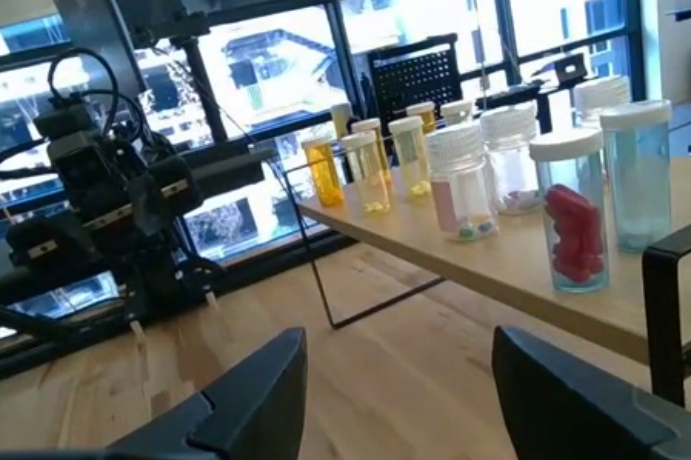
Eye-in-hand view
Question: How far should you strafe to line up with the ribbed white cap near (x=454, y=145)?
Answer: Right 40mm

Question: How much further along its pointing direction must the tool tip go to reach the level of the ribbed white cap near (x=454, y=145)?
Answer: ~181mm

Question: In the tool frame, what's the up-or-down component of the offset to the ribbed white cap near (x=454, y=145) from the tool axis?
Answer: Up 19mm

